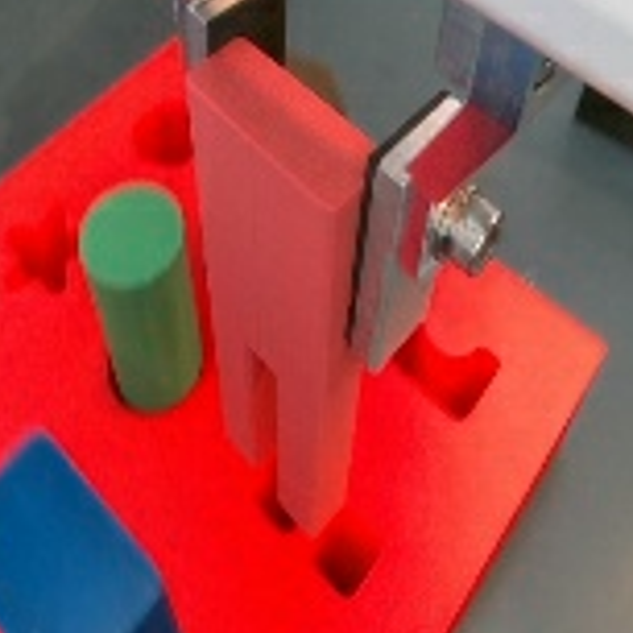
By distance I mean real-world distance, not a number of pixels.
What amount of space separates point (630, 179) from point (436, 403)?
18.0cm

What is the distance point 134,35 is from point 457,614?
1.003 ft

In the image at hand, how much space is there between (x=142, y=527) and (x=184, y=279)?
0.062m

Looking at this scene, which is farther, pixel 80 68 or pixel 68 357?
pixel 80 68

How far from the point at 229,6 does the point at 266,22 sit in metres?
0.011

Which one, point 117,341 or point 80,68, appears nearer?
point 117,341

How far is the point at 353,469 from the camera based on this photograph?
0.711 feet

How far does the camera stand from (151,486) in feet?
0.693

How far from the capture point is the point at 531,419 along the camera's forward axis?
8.97 inches

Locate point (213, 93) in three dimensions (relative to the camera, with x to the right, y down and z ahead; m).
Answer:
(-0.020, -0.032, 0.125)

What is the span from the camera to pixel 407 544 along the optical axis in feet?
0.672

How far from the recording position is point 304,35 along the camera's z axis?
0.420 metres

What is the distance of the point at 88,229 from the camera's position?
7.76 inches

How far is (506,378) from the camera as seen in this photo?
236mm

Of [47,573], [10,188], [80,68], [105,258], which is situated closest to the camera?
[47,573]

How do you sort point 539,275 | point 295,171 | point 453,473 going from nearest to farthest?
point 295,171 → point 453,473 → point 539,275

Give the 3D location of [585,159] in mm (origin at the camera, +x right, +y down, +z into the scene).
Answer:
(145, -63, 368)

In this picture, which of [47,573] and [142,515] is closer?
[47,573]

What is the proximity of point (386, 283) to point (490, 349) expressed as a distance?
0.133m

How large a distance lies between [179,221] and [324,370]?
0.269 feet

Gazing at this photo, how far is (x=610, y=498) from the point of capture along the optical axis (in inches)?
10.64

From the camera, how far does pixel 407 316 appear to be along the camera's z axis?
13.5cm

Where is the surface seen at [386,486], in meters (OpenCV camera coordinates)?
(0.023, 0.042, 0.214)
